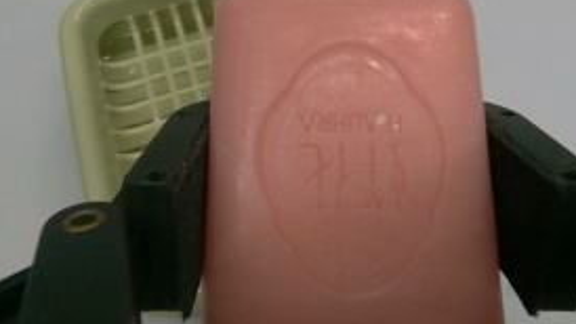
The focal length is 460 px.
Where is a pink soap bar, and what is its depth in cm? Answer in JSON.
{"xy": [352, 274], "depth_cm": 7.5}
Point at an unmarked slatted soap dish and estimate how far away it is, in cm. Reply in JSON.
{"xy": [135, 26], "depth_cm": 18.4}
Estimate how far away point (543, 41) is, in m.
0.21
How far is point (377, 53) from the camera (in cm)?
8.2
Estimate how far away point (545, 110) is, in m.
0.19
